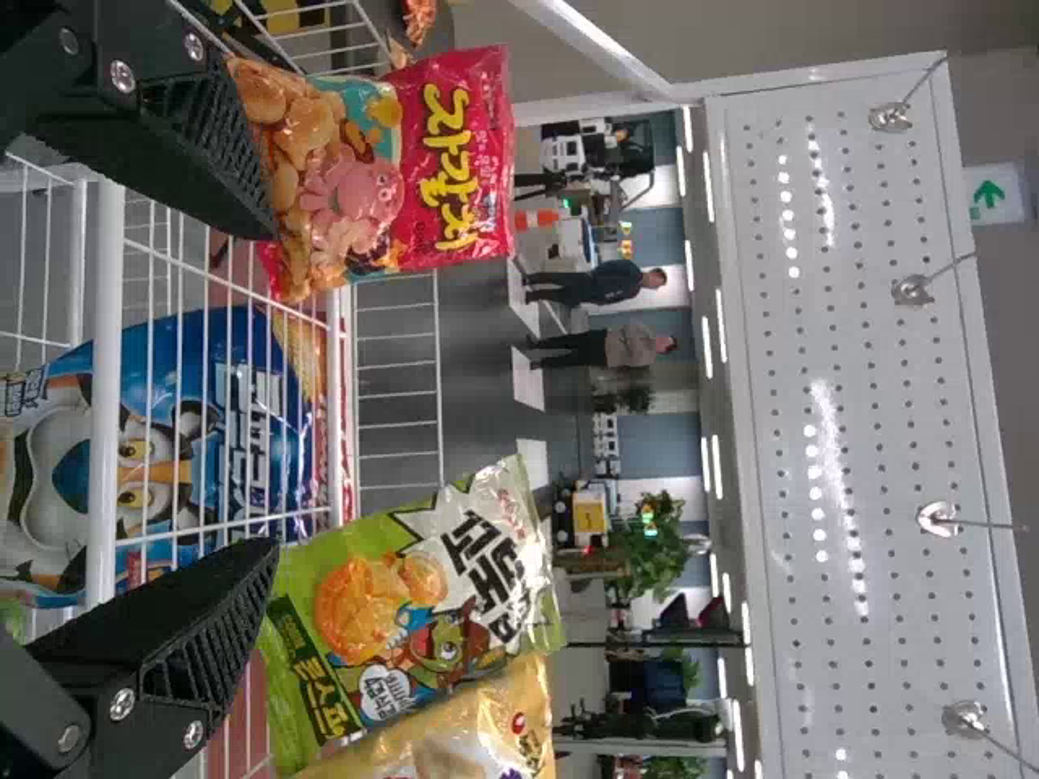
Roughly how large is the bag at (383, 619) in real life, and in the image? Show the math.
True size ~ 23.0 cm
Edge pixels: (266, 671), (546, 549)
Size in the image = sqrt((546 - 266)**2 + (671 - 549)**2) = 305 px
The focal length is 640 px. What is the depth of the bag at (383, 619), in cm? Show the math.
Depth = focal length * true size / size in the image = 640 * 23.0 / 305 = 48.3 cm
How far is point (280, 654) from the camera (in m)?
0.437
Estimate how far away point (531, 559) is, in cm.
53.1
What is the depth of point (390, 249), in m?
0.512
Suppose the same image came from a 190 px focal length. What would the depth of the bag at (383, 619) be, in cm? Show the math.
Depth = focal length * true size / size in the image = 190 * 23.0 / 305 = 14.3 cm
